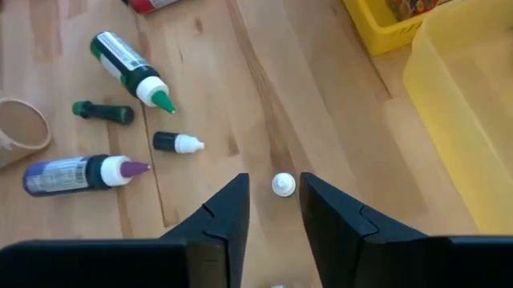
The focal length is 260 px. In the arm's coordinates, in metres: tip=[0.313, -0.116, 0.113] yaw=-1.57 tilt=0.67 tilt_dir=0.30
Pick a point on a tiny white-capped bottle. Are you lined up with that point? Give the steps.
Tiny white-capped bottle: pixel (282, 186)
Spot straight below the gripper: (299, 201)
Offset right in the image ≈ -0.012 m
Offset up in the image ≈ 0.012 m
Image right, in the arm's axes = (cos(yaw), sin(yaw)) = (cos(-1.57), sin(-1.57)) = (0.001, -1.000)
Image up, in the arm's axes = (-sin(yaw), cos(yaw)) = (1.000, 0.001)
Move = offset right × image right + offset up × image up = -0.012 × (0.001, -1.000) + 0.012 × (1.000, 0.001) = (0.012, 0.012) m
New position = tip + move = (0.313, -0.116) + (0.012, 0.012) = (0.325, -0.104) m
Length of the move = √(0.012² + 0.012²) = 0.017 m
Lined up (within 0.02 m)? 0.017 < 0.02, so yes
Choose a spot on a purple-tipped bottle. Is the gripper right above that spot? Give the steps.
Purple-tipped bottle: pixel (76, 174)
Spot straight below the gripper: (299, 201)
Offset right in the image ≈ -0.193 m
Offset up in the image ≈ 0.023 m
Image right, in the arm's axes = (cos(yaw), sin(yaw)) = (cos(-1.57), sin(-1.57)) = (0.001, -1.000)
Image up, in the arm's axes = (-sin(yaw), cos(yaw)) = (1.000, 0.001)
Move = offset right × image right + offset up × image up = -0.193 × (0.001, -1.000) + 0.023 × (1.000, 0.001) = (0.023, 0.193) m
New position = tip + move = (0.313, -0.116) + (0.023, 0.193) = (0.336, 0.077) m
Length of the move = √(0.023² + 0.193²) = 0.194 m
Lined up (within 0.02 m)? 0.194 ≥ 0.02, so no
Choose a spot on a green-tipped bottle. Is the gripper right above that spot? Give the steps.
Green-tipped bottle: pixel (131, 68)
Spot straight below the gripper: (299, 201)
Offset right in the image ≈ -0.148 m
Offset up in the image ≈ 0.122 m
Image right, in the arm's axes = (cos(yaw), sin(yaw)) = (cos(-1.57), sin(-1.57)) = (0.001, -1.000)
Image up, in the arm's axes = (-sin(yaw), cos(yaw)) = (1.000, 0.001)
Move = offset right × image right + offset up × image up = -0.148 × (0.001, -1.000) + 0.122 × (1.000, 0.001) = (0.122, 0.148) m
New position = tip + move = (0.313, -0.116) + (0.122, 0.148) = (0.435, 0.032) m
Length of the move = √(0.122² + 0.148²) = 0.192 m
Lined up (within 0.02 m)? 0.192 ≥ 0.02, so no
